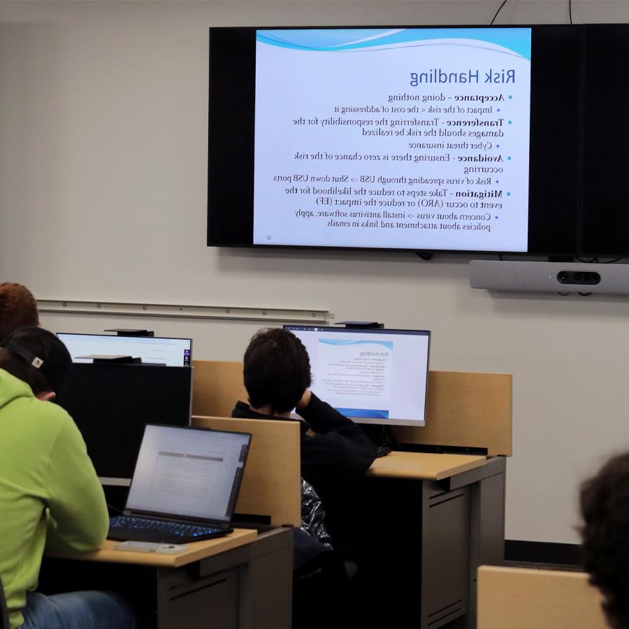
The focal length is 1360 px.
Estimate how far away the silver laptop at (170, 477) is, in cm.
331.1
